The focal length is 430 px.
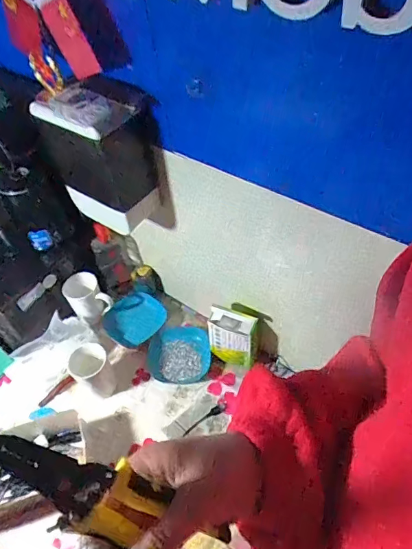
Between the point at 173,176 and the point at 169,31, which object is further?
the point at 173,176

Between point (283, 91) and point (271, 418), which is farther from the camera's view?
point (283, 91)

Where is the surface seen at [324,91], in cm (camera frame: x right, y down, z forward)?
(12.6, -19.5, 45.7)

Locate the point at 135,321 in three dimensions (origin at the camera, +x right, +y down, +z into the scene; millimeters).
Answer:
(-165, 110, 1007)

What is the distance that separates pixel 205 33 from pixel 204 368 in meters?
0.665

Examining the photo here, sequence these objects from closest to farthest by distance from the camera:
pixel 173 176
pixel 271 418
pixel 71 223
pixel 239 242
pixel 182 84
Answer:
pixel 271 418 < pixel 182 84 < pixel 173 176 < pixel 239 242 < pixel 71 223

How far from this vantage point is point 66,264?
0.986 m

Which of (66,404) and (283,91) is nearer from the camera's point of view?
(283,91)

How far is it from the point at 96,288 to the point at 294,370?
18.99 inches

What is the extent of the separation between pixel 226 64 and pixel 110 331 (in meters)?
0.676

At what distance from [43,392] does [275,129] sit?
70.1 centimetres

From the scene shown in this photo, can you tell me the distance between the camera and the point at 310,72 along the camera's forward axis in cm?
43.7

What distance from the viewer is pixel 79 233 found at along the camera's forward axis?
96.1cm

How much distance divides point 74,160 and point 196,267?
0.319 metres

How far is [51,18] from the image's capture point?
0.587 m

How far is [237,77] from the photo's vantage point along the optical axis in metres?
0.517

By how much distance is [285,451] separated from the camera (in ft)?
0.945

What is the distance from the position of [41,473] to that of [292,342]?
73.3 cm

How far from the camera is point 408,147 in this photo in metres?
0.501

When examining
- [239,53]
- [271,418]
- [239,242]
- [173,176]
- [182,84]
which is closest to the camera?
[271,418]

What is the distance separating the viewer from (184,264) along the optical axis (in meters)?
0.933

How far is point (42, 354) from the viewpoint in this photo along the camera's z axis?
0.918m

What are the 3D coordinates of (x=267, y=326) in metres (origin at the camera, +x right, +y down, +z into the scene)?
(0.130, 0.111, 0.910)
